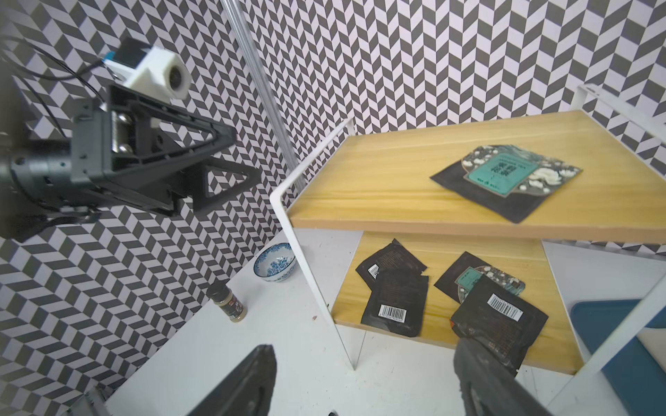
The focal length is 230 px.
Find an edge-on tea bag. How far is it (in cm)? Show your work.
Position in the image: (396, 302)
Edges: (389, 331), (405, 270)
Size in pixels = sqrt((405 - 389)^2 + (331 - 270)^2) = 63 px
Real size: about 8.7 cm
Distance = focal length * real size / size in pixels = 230 * 8.7 / 63 = 31.8 cm
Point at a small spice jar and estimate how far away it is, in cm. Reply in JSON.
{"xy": [218, 292], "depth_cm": 51.1}
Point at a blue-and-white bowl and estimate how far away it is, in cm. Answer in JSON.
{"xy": [276, 262], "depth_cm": 65.5}
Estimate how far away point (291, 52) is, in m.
0.628
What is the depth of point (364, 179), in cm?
23.9
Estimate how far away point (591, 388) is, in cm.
33.9
